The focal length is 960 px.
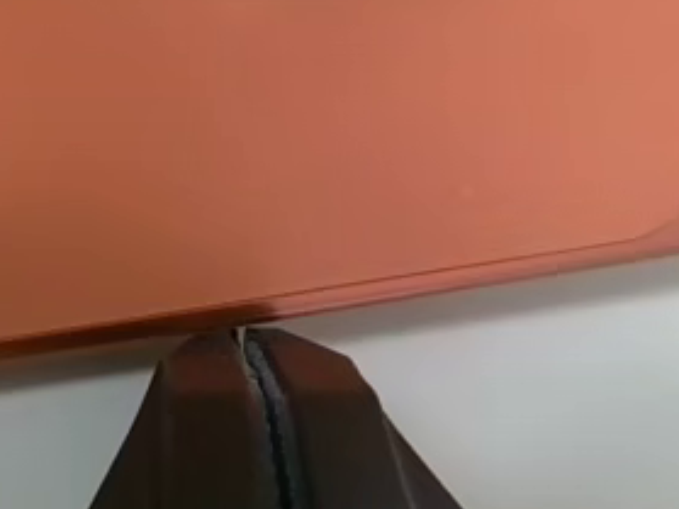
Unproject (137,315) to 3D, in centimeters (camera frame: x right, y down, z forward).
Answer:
(-1.9, 0.6, 8.8)

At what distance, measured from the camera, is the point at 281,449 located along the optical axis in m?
0.073

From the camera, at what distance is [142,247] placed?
87mm

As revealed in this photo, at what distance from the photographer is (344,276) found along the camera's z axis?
0.100 meters

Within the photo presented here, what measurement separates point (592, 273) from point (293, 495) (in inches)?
2.85

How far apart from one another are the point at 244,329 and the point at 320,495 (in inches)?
0.89

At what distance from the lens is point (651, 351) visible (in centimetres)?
13.4

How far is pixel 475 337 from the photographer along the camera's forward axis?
119 millimetres

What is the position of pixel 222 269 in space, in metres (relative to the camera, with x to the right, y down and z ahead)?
(-0.011, 0.001, 0.092)

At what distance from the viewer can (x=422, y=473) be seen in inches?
2.94

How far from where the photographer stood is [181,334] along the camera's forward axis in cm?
9.1

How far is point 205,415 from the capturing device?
7.3 cm

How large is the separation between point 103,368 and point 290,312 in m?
0.020

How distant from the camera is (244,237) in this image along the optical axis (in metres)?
0.092

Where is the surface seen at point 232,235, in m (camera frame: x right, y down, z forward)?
(-0.010, -0.002, 0.092)

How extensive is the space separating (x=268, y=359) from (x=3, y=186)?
0.088ft
